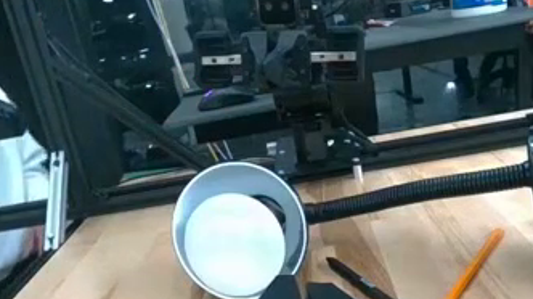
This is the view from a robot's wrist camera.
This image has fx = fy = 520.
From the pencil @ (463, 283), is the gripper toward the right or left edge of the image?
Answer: left
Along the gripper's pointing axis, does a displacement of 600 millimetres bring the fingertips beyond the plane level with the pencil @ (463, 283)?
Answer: yes
